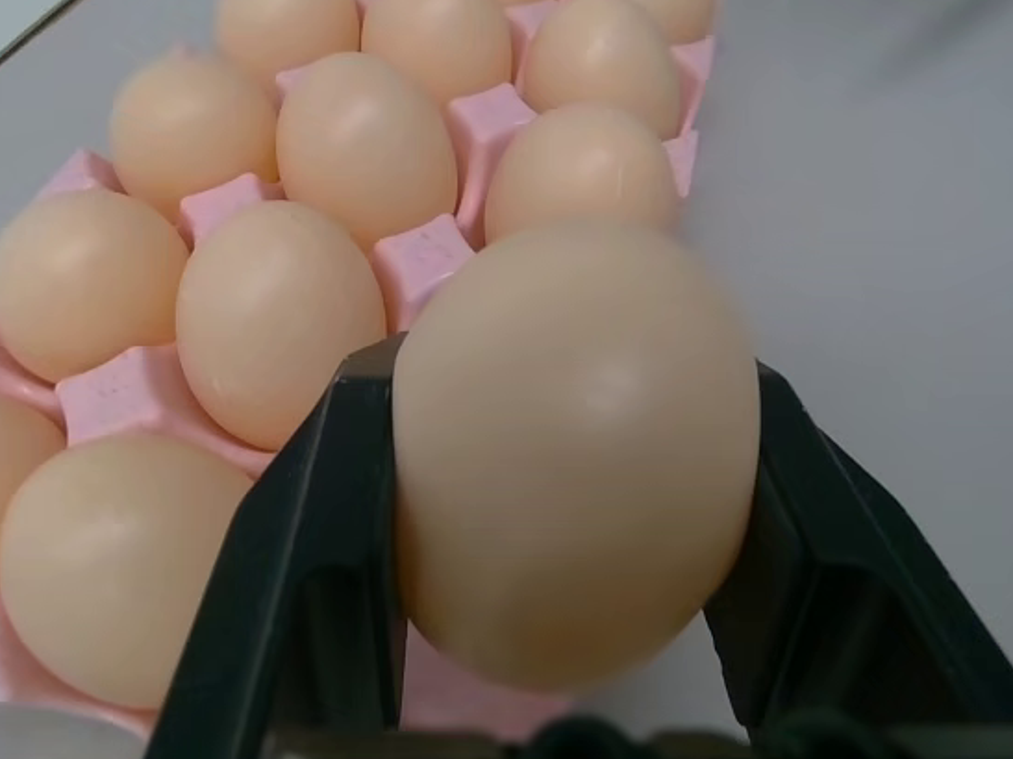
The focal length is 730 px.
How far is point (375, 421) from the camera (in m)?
0.071
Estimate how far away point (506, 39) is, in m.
0.179
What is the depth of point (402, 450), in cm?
6.8
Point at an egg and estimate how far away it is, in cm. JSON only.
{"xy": [576, 404], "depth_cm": 6.2}
